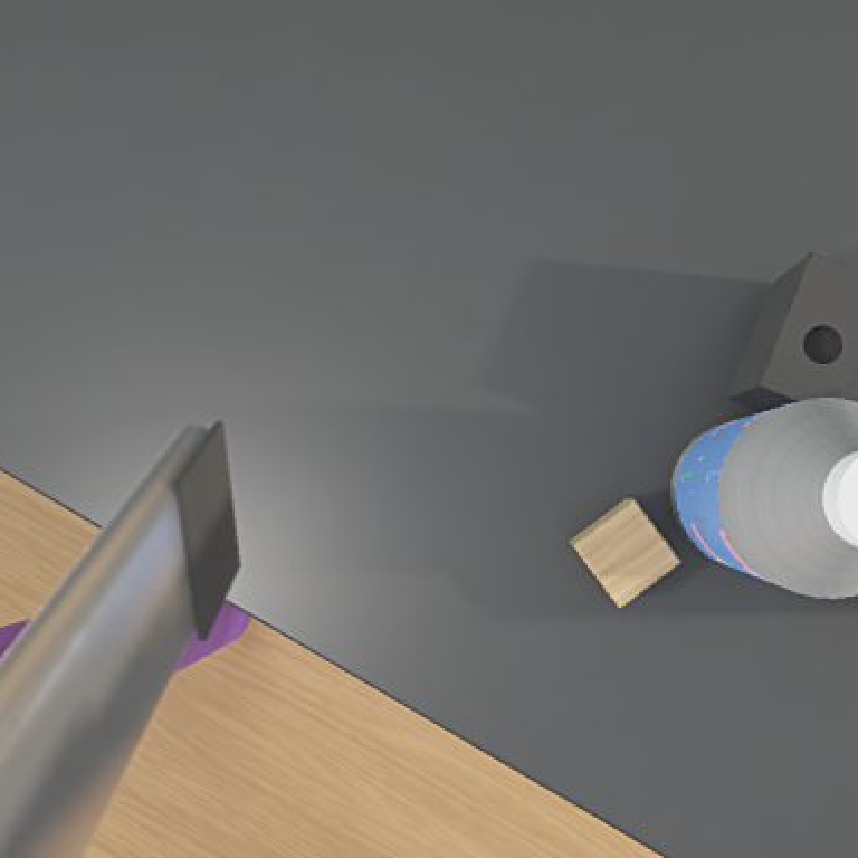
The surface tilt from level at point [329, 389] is 0°.
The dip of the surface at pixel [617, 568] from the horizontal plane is 0°.
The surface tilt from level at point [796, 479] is 58°.
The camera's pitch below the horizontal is 83°.
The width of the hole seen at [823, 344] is 1.6 centimetres.
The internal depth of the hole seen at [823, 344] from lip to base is 1.0 centimetres.
